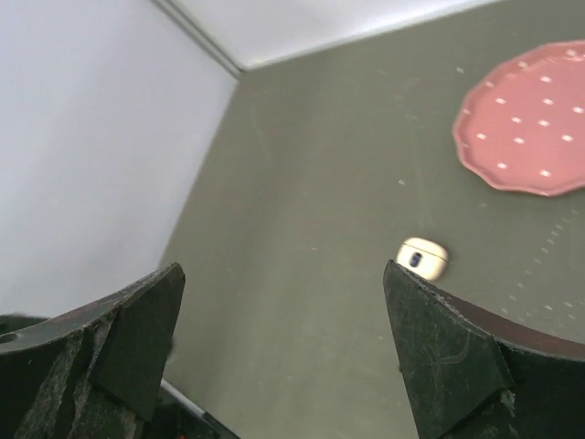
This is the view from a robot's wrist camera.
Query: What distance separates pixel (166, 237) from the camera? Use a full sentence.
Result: Measured from the camera, pixel (166, 237) is 85.6 centimetres away.
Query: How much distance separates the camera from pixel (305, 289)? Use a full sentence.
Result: From where the picture was taken, pixel (305, 289) is about 52.6 centimetres away.
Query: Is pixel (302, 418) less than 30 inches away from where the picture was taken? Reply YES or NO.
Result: YES
